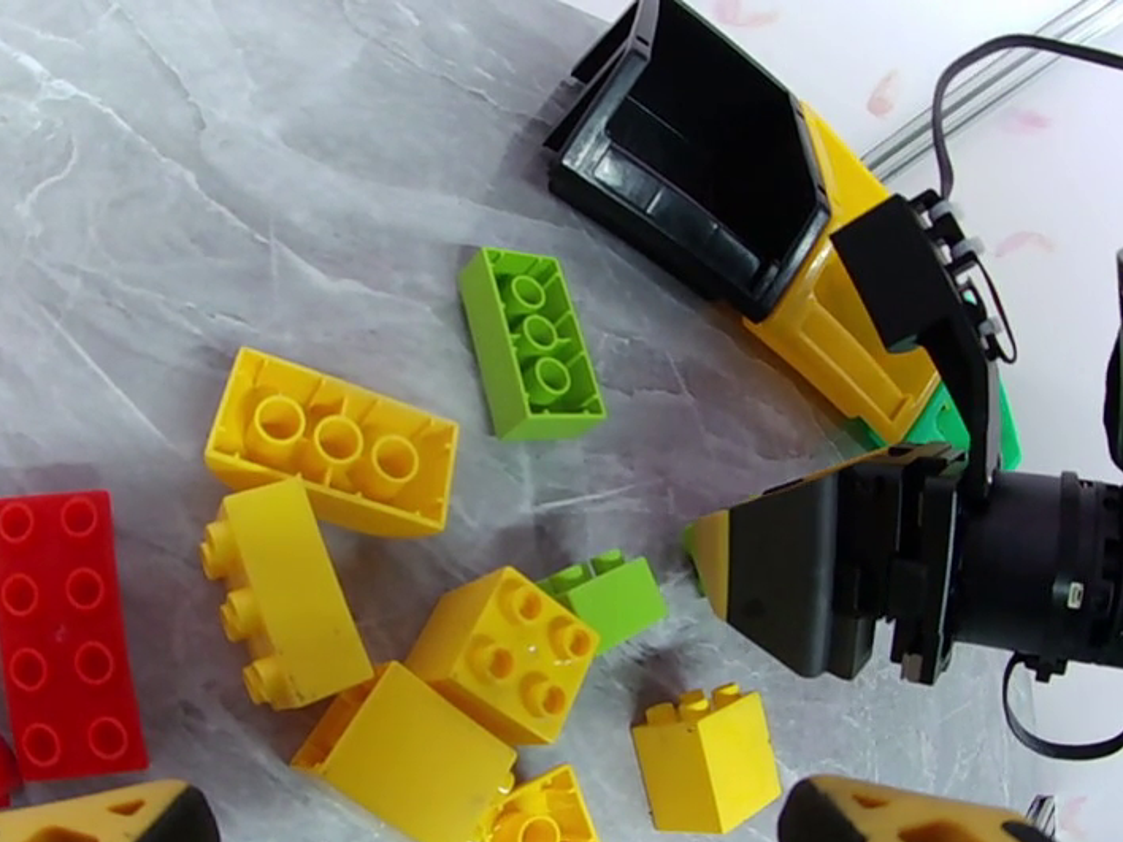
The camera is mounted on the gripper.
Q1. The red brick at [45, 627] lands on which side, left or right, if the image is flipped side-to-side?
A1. Right.

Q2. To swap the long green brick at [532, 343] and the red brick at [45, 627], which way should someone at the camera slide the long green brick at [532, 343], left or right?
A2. Left.

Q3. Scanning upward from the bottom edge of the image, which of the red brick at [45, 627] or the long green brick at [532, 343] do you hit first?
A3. The red brick.

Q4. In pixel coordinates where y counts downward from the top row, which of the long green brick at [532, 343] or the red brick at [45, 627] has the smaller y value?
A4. The long green brick.

